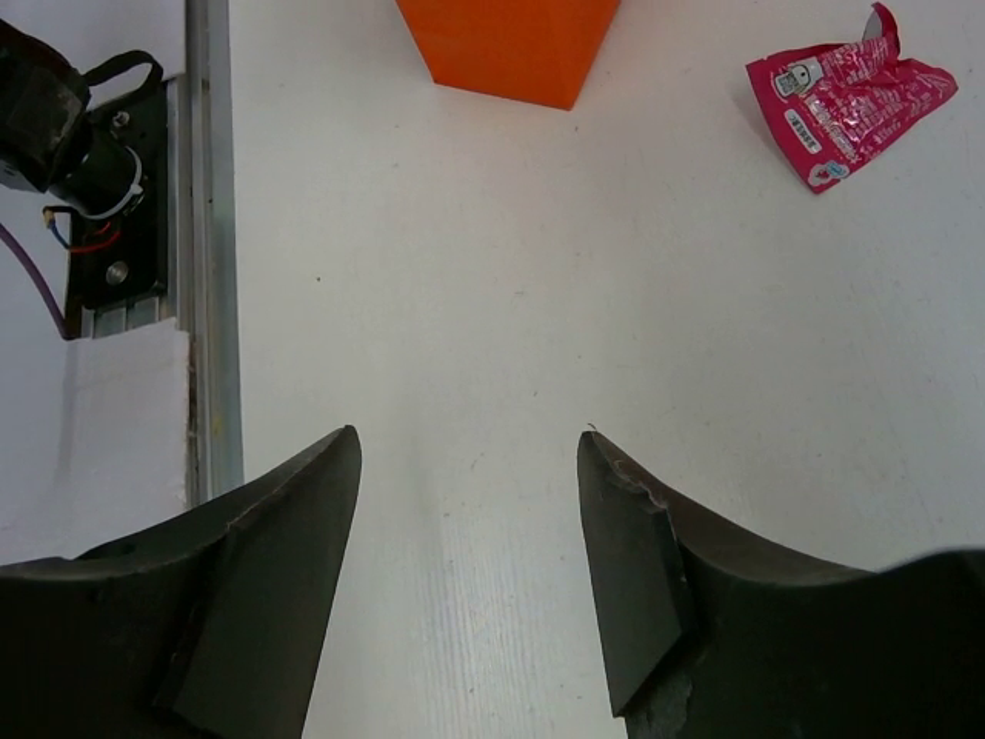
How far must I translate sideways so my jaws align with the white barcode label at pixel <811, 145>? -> right by 0.198 m
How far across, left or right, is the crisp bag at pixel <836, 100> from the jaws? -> right by 0.211 m
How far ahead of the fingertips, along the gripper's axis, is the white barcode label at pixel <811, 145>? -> about 0.258 m
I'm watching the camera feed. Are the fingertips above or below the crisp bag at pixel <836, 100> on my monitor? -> below
